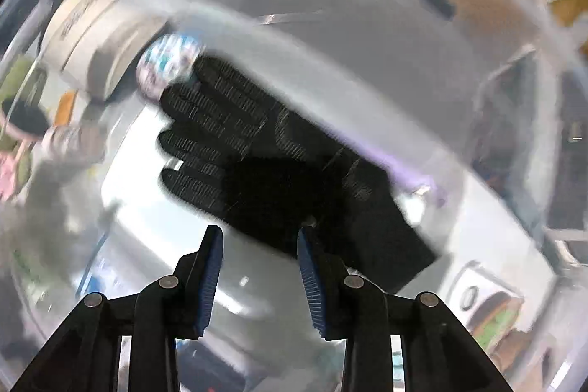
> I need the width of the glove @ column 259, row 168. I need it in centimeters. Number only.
9.9
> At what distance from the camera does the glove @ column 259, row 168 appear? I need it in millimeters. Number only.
198
